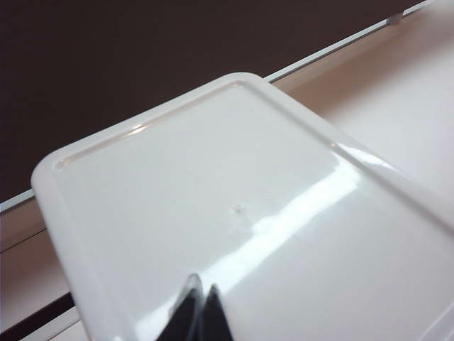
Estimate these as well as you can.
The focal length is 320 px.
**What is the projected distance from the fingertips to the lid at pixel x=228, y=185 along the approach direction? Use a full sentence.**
Ignoring sideways offset, the lid at pixel x=228, y=185 is ahead of the fingertips along the approach axis by 50 mm.

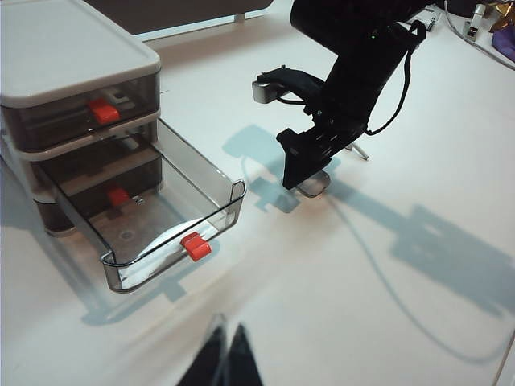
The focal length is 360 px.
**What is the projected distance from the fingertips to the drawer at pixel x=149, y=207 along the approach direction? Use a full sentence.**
Ignoring sideways offset, the drawer at pixel x=149, y=207 is ahead of the fingertips along the approach axis by 282 mm.

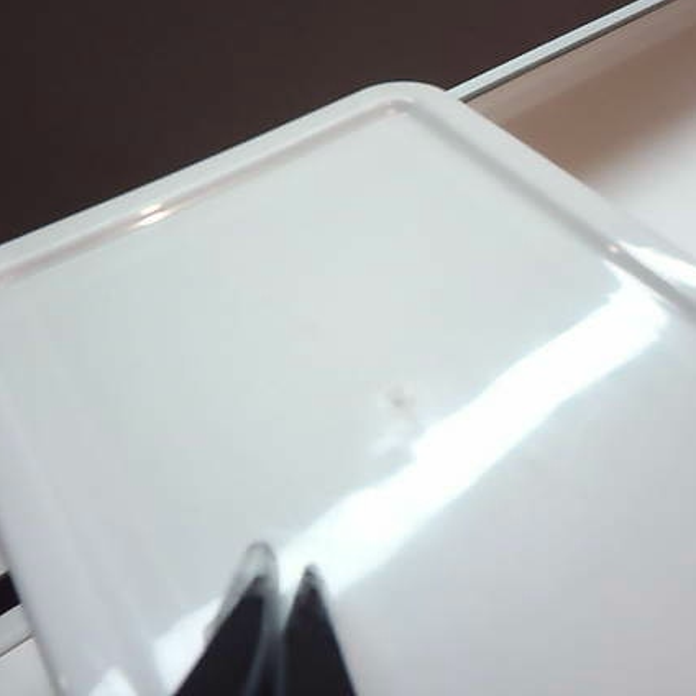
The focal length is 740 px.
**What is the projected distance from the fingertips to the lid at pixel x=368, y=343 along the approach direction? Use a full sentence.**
Ignoring sideways offset, the lid at pixel x=368, y=343 is ahead of the fingertips along the approach axis by 51 mm.

